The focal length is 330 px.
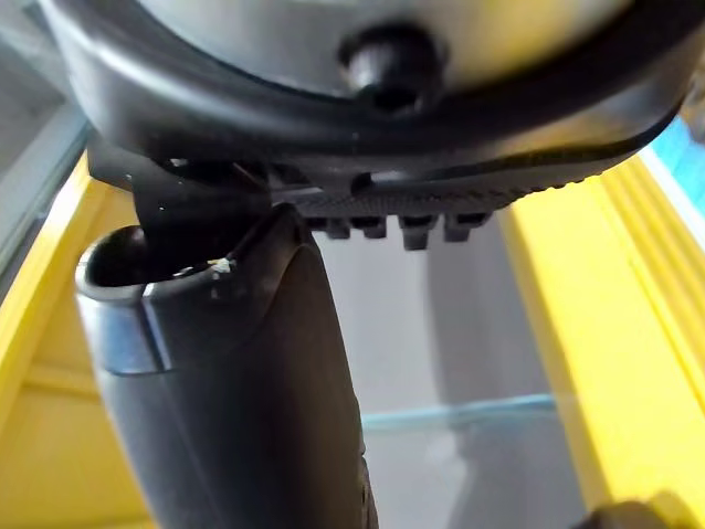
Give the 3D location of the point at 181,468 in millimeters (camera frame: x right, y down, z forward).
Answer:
(-30, 36, 59)

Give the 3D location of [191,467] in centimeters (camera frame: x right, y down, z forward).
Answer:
(-2.8, 3.6, 5.8)

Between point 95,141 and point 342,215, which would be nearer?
point 95,141

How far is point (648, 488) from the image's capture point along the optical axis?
188 mm

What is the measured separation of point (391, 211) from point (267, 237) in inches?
1.39

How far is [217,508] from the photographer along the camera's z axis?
61 millimetres

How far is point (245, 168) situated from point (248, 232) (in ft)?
0.046

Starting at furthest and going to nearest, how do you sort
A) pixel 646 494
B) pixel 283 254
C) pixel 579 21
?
1. pixel 646 494
2. pixel 283 254
3. pixel 579 21

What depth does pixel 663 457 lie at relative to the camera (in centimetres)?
17.9

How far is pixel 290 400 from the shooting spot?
62 millimetres

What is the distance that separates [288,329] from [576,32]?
63mm

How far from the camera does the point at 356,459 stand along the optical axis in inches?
3.32

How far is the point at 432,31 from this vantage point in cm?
4.4

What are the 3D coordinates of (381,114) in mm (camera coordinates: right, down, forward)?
(4, -23, 51)

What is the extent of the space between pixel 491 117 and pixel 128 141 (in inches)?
2.43

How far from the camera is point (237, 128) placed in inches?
2.03

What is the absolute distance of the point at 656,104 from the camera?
5.4 cm

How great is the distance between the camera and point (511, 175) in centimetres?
6.6

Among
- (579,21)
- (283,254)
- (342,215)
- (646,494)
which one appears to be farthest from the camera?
(646,494)

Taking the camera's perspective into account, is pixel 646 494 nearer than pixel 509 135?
No

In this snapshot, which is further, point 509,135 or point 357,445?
point 357,445

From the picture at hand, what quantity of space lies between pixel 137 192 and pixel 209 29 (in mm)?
35

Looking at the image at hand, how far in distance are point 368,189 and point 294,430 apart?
0.052 m
